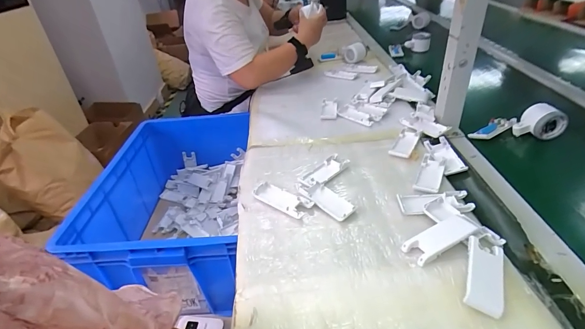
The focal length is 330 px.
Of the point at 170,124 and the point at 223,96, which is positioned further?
the point at 223,96

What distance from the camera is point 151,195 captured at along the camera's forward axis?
1.003 meters

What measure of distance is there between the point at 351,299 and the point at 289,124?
47.9 centimetres

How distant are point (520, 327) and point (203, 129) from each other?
85.6cm

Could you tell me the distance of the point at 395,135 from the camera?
70.3cm

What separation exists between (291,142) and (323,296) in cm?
37.6

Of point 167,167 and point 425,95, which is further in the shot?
point 167,167

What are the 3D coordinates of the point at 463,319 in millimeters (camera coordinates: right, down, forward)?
(190, 172, 374)

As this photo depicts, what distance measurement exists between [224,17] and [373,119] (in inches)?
19.17

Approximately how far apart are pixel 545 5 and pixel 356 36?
2.578ft

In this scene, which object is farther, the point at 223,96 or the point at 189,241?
the point at 223,96

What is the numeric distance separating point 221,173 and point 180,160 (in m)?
0.152

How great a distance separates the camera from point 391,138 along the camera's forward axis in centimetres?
69.9

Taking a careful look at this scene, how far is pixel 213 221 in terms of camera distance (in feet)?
2.732

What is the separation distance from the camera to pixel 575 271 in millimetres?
430

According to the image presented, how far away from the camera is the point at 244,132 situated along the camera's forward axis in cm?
98.1

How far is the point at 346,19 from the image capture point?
5.370 ft

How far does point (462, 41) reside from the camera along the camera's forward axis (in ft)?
2.054

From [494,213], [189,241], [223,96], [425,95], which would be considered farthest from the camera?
[223,96]

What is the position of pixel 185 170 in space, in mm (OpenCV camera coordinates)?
(-345, 21, 1039)

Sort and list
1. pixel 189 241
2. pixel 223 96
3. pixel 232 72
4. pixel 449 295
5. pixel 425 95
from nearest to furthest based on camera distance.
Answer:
pixel 449 295 < pixel 189 241 < pixel 425 95 < pixel 232 72 < pixel 223 96

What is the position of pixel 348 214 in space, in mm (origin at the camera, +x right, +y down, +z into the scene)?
(87, 78, 517)

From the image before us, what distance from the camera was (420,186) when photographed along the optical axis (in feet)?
1.854
